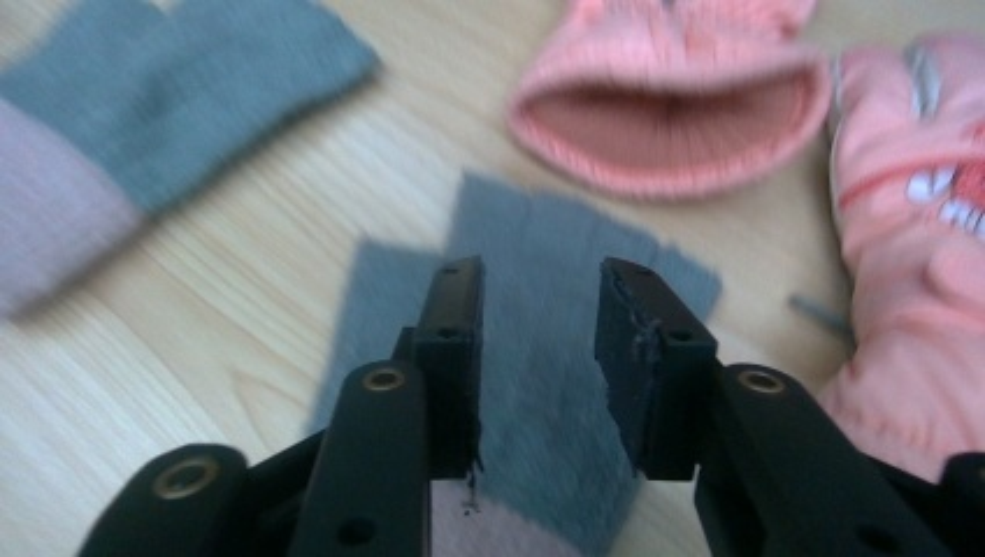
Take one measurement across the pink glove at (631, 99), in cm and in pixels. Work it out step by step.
Physical span ~ 9.9 cm
Opposite edges: (514, 99), (828, 99)
Span in the image = 828 - 514 = 314 px
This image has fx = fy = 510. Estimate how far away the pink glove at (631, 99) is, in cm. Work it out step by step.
Depth = focal length * physical span / span in the image = 510 * 9.9 / 314 = 16.1 cm
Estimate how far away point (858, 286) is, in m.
0.16
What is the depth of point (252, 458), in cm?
14.5
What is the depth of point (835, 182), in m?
0.18
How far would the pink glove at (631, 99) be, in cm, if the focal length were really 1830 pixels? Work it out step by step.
Depth = focal length * physical span / span in the image = 1830 * 9.9 / 314 = 57.7 cm
